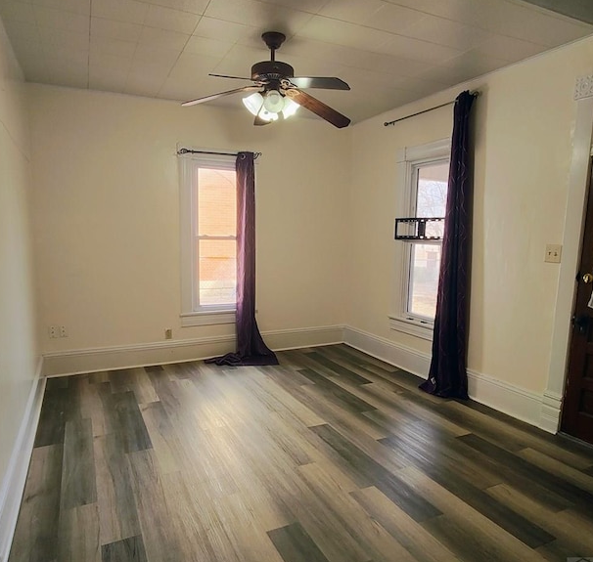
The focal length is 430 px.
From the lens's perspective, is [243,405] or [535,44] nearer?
[535,44]

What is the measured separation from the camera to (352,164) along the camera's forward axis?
519 cm

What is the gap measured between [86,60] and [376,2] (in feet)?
7.13

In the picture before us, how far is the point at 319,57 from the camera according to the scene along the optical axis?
3.10 m

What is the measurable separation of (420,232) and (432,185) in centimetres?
48

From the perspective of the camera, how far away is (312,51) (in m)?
2.99

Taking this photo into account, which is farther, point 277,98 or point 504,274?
point 504,274

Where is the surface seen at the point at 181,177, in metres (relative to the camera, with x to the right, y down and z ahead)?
(-1.17, -1.05, 4.35)

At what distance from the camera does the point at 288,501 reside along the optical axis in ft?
7.33

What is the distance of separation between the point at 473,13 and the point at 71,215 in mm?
3566

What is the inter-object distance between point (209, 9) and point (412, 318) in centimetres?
324

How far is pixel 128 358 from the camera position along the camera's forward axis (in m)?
4.30

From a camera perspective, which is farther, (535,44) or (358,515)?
(535,44)

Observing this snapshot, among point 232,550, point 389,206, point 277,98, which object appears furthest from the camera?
point 389,206

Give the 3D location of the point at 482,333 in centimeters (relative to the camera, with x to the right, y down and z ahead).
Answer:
(155, 44, 357)

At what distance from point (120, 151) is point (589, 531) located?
4.44m

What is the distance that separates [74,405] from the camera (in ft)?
11.1

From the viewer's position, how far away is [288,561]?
1823mm

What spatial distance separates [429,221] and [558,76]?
1.53m

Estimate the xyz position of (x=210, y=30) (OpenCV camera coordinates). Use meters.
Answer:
(-0.54, -1.57, 2.69)

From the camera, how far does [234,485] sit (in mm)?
2374

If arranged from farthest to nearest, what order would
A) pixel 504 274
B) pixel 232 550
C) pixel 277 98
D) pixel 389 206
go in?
pixel 389 206
pixel 504 274
pixel 277 98
pixel 232 550

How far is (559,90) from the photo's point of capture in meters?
2.95
